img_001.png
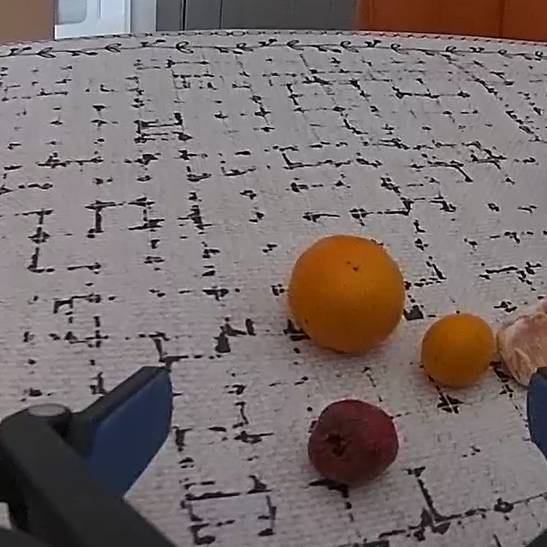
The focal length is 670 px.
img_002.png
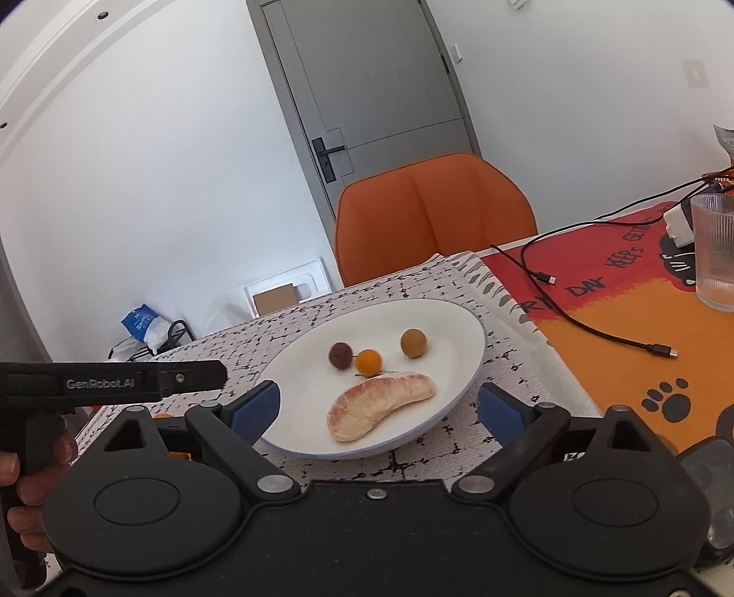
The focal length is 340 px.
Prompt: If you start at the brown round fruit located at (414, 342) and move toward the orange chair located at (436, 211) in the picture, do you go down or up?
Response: up

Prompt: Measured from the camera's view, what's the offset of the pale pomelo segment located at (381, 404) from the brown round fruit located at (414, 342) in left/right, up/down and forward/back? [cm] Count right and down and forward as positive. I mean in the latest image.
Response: -3, 4, -6

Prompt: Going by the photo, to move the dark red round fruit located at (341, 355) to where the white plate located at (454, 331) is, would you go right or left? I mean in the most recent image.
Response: right

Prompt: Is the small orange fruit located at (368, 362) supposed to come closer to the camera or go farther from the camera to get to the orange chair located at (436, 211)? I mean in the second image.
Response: farther

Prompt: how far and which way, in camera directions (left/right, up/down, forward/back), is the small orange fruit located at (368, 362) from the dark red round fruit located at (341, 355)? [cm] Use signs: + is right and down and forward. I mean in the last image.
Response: 3, 0, -2

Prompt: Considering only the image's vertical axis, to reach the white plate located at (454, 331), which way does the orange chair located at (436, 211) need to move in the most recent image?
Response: down

